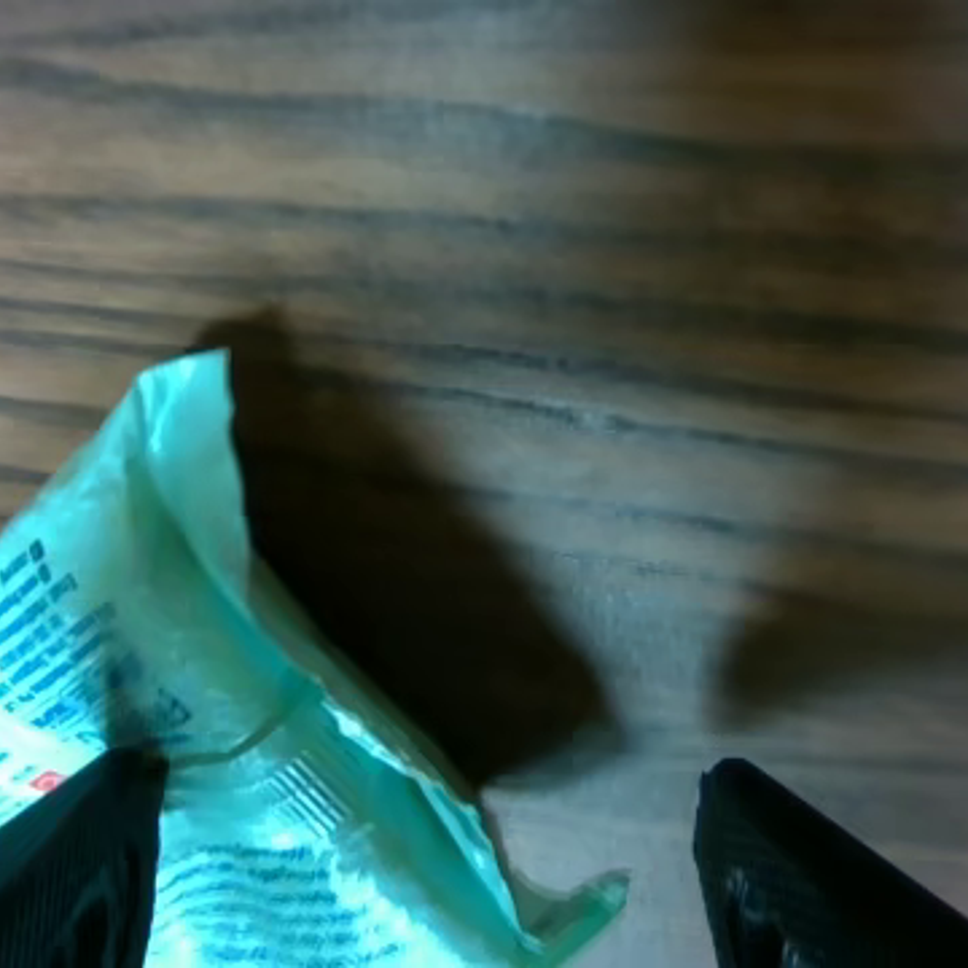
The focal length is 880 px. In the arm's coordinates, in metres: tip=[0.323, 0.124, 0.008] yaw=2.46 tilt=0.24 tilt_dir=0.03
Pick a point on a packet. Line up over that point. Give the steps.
Packet: at (116, 633)
Spot straight below the gripper: (440, 774)
Error right in the picture ≈ -0.034 m
Error up in the picture ≈ 0.017 m
Picture right, in the arm's axes = (cos(yaw), sin(yaw)) = (cos(2.46), sin(2.46)) = (-0.777, 0.630)
Picture up, in the arm's axes = (-sin(yaw), cos(yaw)) = (-0.630, -0.777)
Move = error right × picture right + error up × picture up = -0.034 × (-0.777, 0.630) + 0.017 × (-0.630, -0.777) = (0.016, -0.035) m
Goal = tip + move = (0.323, 0.124) + (0.016, -0.035) = (0.339, 0.089) m
Distance to move = √(0.016² + (-0.035)²) = 0.038 m
Lined up to begin with (within 0.02 m)? 0.038 ≥ 0.02, so no
